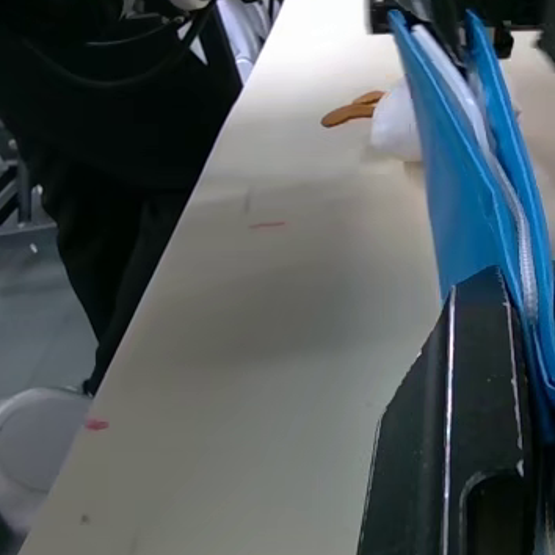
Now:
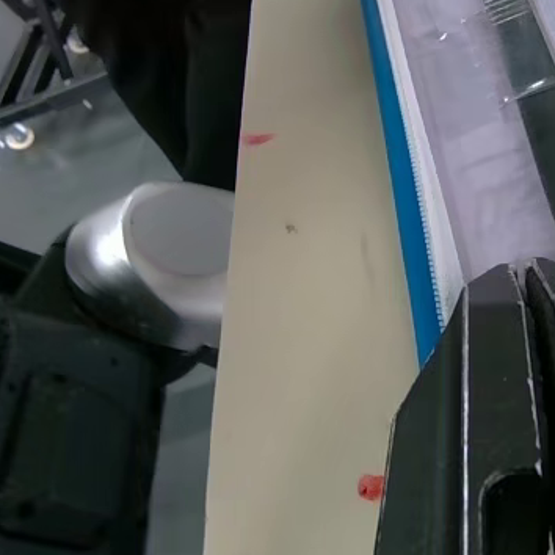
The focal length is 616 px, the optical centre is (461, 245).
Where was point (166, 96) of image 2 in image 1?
[106, 266]
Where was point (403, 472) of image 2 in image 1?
on the gripper
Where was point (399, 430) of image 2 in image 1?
on the gripper
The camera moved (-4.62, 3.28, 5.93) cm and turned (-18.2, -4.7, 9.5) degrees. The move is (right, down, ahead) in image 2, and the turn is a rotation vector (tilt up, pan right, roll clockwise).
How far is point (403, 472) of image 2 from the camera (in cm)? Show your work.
In image 1: it moves with the camera, so can't triangulate
Depth ≈ 5.9 cm
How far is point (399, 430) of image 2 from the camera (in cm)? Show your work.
In image 1: it moves with the camera, so can't triangulate
Depth ≈ 6.4 cm
